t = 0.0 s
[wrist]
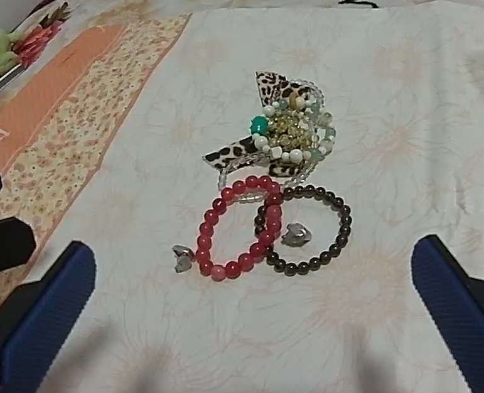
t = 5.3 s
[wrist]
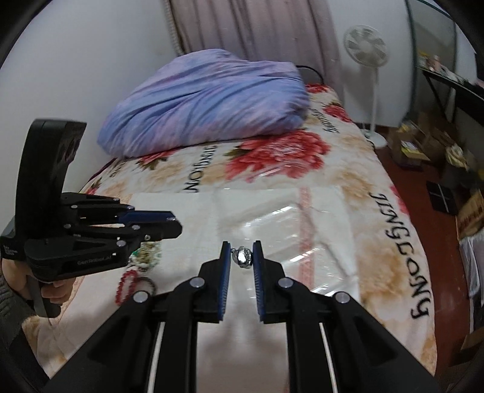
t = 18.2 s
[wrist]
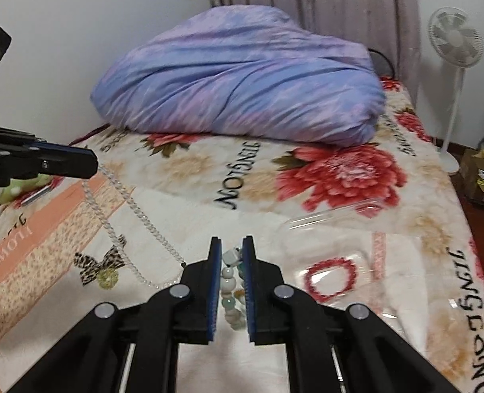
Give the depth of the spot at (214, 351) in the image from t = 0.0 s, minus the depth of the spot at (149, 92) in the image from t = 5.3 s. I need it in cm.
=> -41.1 centimetres
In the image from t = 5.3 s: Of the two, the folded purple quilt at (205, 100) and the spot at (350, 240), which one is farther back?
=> The folded purple quilt at (205, 100)
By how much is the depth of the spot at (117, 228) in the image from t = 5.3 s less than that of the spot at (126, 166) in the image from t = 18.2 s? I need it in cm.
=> 44.5 centimetres
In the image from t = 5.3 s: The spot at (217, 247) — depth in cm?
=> Approximately 29.7 centimetres
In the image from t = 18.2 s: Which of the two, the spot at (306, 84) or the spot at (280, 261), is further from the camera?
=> The spot at (306, 84)
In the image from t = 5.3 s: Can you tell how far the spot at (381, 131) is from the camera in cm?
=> Approximately 124.4 centimetres
